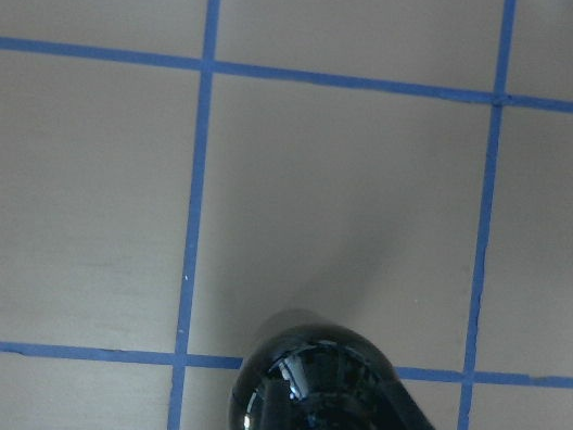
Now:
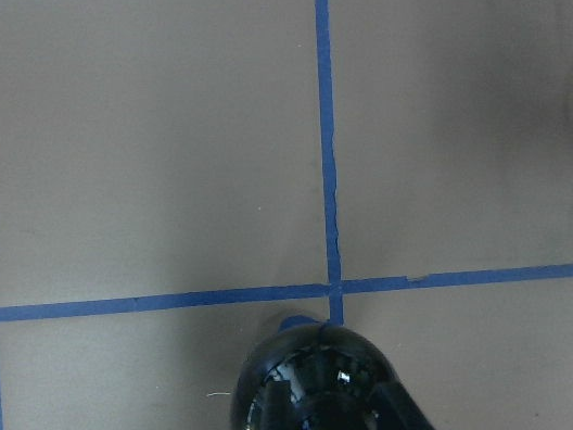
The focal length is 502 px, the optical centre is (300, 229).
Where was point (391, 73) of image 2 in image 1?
[542, 200]
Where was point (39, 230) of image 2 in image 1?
[233, 294]
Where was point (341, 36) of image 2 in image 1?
[505, 164]
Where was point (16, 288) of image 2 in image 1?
[207, 340]
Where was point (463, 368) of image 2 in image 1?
out of view
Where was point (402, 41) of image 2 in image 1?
[555, 175]
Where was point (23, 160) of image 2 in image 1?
[229, 234]
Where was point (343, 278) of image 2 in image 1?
[476, 369]
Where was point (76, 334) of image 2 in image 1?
hidden
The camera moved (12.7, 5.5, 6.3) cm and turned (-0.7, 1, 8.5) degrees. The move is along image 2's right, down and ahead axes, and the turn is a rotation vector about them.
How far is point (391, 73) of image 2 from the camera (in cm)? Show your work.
Match in image 1: (542, 200)
Lens distortion: small
Without the rotation = (542, 200) rotated by (0.7, -1, -8.5) degrees = (524, 160)
Shift in x = 524 - 391 = 133 px
Pixels from centre = 524 - 300 = 224 px
Depth = (focal length · move right - pixels from centre · move ahead) / shift = (502 · 12.7 - 224 · 6.3) / 133 = (6375.4 - 1411.2) / 133 = 4964.2 / 133 = 37.3 cm
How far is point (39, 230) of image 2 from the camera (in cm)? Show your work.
Match in image 1: (233, 294)
Lens distortion: small
Without the rotation = (233, 294) rotated by (0.7, -1, -8.5) degrees = (234, 298)
Shift in x = 234 - 39 = 195 px
Pixels from centre = 234 - 300 = -66 px
Depth = (focal length · move right - pixels from centre · move ahead) / shift = (502 · 12.7 - (-66) · 6.3) / 195 = (6375.4 - (-415.8)) / 195 = 6791.2 / 195 = 34.8 cm
